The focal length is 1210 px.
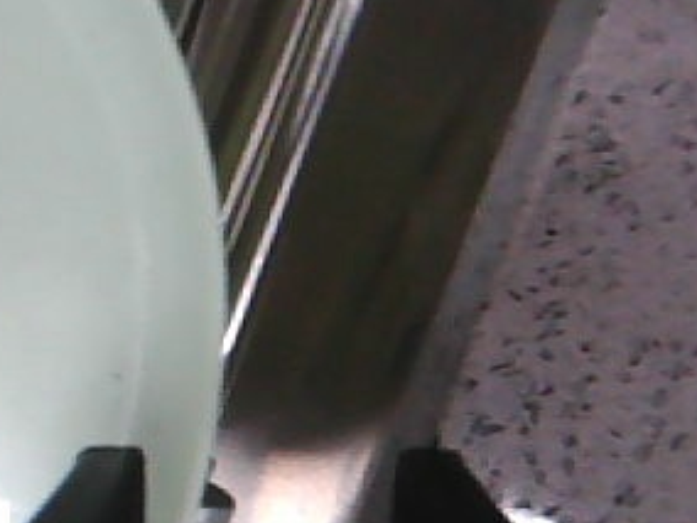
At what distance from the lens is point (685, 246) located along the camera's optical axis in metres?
0.170

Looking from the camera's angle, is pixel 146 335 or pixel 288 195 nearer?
pixel 146 335

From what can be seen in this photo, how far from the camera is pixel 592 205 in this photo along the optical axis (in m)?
0.166

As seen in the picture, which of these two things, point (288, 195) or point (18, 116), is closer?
point (18, 116)

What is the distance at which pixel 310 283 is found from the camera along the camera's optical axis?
18.4cm

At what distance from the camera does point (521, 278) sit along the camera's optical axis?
0.165 m

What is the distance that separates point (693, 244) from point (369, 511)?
2.28 inches

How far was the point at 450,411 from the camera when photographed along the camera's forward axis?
166mm

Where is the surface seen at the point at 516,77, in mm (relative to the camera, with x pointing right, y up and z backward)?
(23, 25, -166)

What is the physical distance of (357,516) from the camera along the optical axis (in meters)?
0.171

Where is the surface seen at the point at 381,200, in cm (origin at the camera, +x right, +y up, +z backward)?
(0.5, 0.9, -18.1)

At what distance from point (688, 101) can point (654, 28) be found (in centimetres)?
1.1

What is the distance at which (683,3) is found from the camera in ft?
0.540

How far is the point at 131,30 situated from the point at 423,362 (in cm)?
6.1

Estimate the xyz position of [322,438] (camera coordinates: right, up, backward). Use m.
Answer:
(-0.004, -0.025, -0.175)

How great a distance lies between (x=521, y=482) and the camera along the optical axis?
0.558 feet

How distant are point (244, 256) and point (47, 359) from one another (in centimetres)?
5.0

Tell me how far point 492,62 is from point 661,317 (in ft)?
0.139

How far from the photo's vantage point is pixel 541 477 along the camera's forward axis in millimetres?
170
